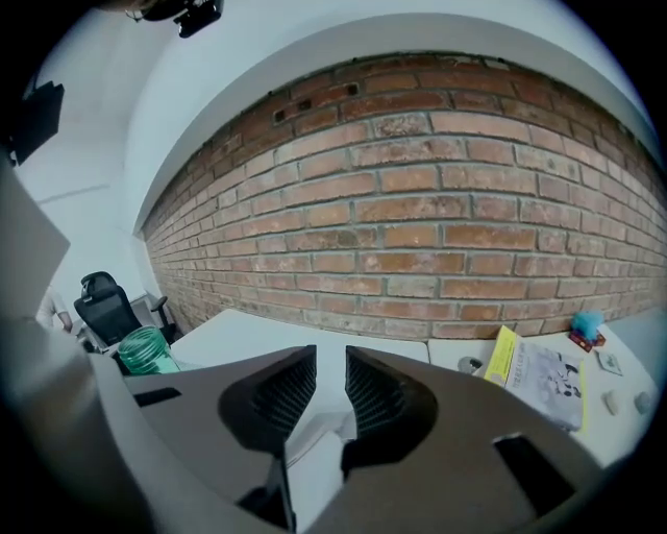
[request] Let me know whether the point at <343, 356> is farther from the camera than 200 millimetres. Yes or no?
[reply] yes
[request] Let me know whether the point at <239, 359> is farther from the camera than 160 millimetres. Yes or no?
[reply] yes
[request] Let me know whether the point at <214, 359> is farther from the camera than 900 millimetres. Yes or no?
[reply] no
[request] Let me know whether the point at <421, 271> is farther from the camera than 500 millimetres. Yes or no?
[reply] no
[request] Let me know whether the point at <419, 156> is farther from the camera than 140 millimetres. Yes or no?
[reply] yes
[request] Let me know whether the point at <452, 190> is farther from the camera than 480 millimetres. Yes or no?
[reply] no
